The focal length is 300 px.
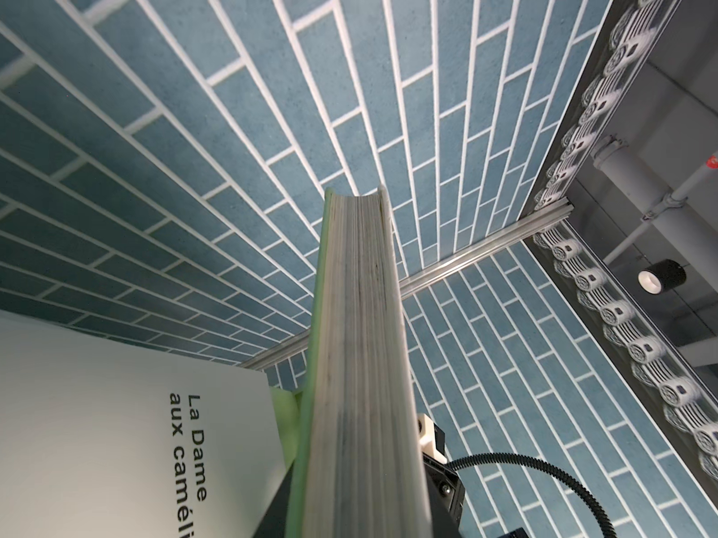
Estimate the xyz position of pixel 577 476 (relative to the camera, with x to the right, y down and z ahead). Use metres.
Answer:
(0.410, 0.363, 0.539)

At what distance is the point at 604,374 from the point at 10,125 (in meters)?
0.879

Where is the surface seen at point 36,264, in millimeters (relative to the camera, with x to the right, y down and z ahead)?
(-353, -5, 324)

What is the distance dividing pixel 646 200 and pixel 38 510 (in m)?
2.528

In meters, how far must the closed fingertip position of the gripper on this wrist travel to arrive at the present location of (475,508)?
0.651

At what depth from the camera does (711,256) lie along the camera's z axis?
163.0cm

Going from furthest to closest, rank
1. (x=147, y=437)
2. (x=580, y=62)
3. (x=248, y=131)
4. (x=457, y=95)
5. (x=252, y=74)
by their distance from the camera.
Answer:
(x=580, y=62), (x=457, y=95), (x=248, y=131), (x=252, y=74), (x=147, y=437)

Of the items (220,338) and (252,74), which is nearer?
(252,74)

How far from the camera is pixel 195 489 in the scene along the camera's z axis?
19.1 cm

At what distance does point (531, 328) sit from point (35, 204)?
0.796m

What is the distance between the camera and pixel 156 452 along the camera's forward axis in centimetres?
17.8

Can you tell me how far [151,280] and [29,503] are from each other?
1.105 ft

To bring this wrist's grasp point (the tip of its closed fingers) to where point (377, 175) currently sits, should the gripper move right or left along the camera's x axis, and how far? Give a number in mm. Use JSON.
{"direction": "right", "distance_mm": 26}

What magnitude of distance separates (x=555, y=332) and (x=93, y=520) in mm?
746

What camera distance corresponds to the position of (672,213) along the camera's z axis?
1.748m

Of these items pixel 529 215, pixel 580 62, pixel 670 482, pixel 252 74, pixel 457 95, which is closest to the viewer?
pixel 252 74

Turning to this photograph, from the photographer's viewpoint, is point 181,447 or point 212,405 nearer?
point 181,447

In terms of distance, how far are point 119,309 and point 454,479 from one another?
1.589ft

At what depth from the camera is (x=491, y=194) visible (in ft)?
1.904

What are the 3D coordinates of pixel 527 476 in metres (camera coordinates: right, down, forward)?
(0.329, 0.378, 0.559)

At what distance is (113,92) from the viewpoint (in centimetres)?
24.1

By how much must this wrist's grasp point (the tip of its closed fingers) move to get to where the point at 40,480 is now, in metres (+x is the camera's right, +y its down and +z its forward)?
(-0.139, 0.029, 0.034)

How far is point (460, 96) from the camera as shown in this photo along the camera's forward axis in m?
0.374

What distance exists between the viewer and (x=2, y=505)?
0.110 m

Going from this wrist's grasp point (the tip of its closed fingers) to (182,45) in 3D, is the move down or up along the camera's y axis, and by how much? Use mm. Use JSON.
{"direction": "up", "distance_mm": 214}

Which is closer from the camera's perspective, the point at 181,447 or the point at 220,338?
the point at 181,447

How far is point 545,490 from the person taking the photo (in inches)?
21.40
